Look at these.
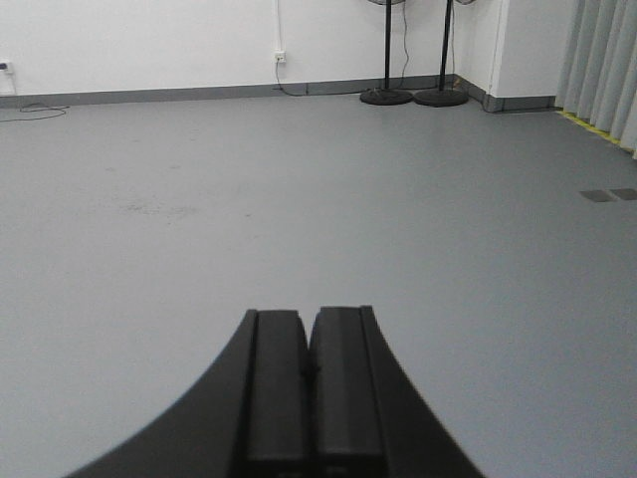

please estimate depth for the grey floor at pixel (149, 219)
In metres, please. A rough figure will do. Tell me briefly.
I'd say 2.1 m.
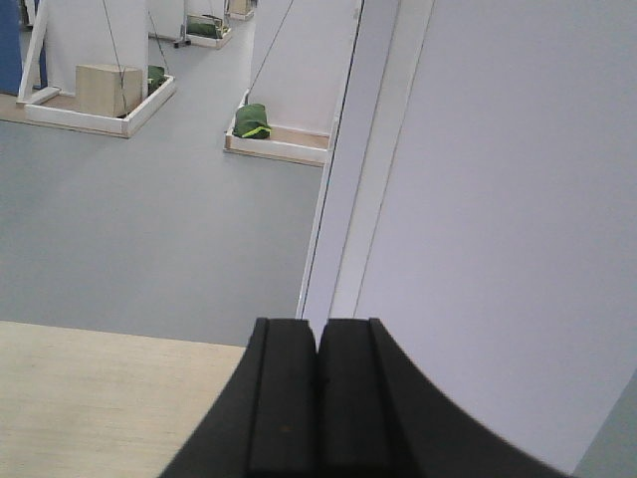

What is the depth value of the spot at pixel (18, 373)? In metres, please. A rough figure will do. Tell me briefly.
Around 1.2 m.
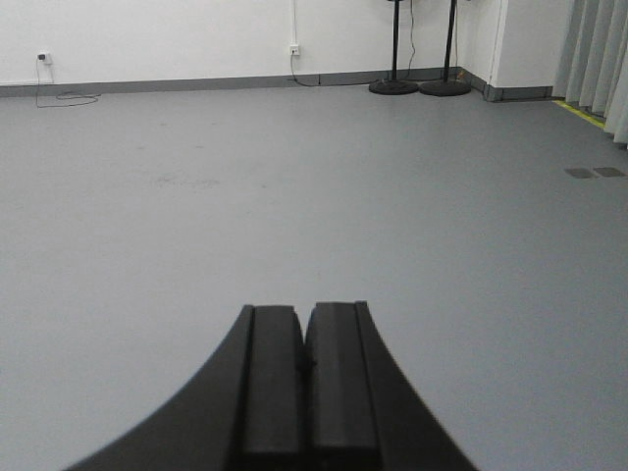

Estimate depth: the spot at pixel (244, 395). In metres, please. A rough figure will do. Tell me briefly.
Approximately 0.1 m.
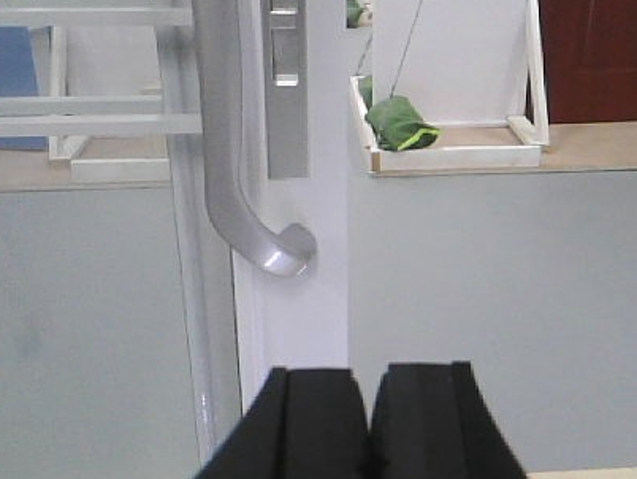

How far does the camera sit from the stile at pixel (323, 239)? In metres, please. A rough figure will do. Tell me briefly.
The stile at pixel (323, 239) sits about 0.5 m away.
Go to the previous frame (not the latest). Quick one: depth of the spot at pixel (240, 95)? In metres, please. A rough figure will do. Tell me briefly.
Depth: 3.8 m.
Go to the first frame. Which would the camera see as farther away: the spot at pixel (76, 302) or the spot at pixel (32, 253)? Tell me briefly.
Looks like the spot at pixel (32, 253).
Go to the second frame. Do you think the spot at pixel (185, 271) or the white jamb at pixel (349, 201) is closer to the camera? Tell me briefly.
That would be the white jamb at pixel (349, 201).
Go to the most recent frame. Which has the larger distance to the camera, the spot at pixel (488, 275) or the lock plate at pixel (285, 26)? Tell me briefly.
The spot at pixel (488, 275) is further.
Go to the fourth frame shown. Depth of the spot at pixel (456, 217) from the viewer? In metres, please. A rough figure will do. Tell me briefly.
Roughly 2.3 m.
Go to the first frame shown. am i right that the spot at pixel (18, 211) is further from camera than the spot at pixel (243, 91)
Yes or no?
no
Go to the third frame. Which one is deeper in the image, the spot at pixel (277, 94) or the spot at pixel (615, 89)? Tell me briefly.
The spot at pixel (277, 94), I'd say.
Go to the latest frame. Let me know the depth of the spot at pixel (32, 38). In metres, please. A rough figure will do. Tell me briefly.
Estimated at 0.5 m.
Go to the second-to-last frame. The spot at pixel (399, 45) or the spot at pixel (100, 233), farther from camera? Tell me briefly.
The spot at pixel (399, 45) is more distant.
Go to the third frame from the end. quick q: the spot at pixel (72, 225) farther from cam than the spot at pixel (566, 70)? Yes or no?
yes
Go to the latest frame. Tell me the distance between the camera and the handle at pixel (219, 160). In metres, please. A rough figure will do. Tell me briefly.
It's 0.5 m away.
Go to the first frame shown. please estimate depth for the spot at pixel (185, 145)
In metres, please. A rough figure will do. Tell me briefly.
The spot at pixel (185, 145) sits about 2.9 m away.
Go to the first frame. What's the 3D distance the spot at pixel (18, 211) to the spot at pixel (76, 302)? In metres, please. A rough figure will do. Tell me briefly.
About 0.9 m, straight-line.
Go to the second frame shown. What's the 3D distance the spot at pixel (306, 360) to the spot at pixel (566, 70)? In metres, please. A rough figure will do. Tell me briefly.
~0.5 m
